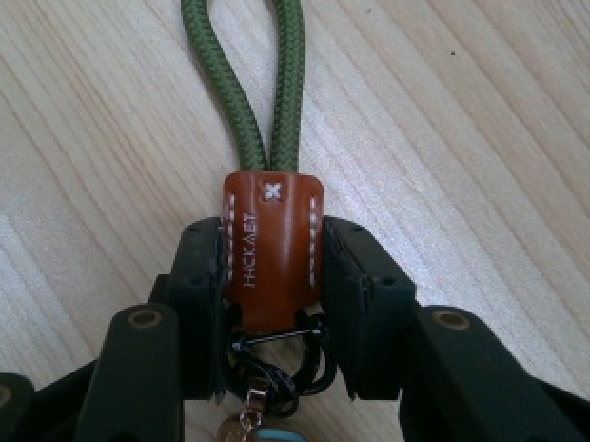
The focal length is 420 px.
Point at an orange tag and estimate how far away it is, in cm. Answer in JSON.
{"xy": [273, 199], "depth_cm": 8.4}
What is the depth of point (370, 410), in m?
0.110
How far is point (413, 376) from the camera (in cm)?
7.0
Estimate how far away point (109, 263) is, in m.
0.113
